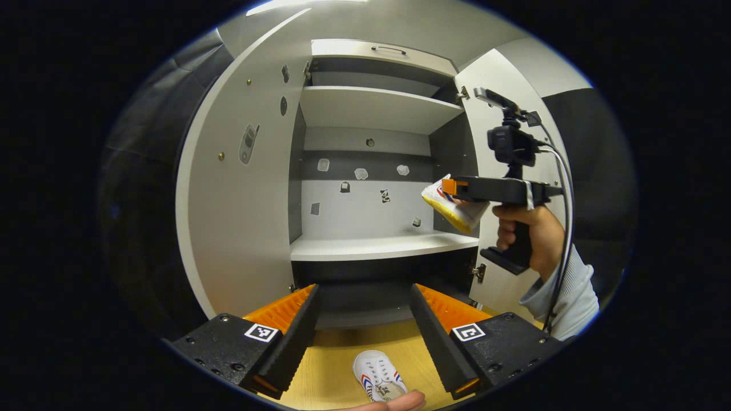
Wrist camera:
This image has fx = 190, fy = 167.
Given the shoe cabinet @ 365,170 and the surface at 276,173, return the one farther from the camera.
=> The shoe cabinet @ 365,170.
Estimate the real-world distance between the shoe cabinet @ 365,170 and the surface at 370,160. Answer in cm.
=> About 5.2 centimeters.
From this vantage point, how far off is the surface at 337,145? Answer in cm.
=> About 64.5 centimeters.
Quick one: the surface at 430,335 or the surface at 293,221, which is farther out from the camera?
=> The surface at 293,221.
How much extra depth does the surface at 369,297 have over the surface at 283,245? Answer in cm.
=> About 15.7 centimeters.
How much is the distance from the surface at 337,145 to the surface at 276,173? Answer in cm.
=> About 43.1 centimeters.
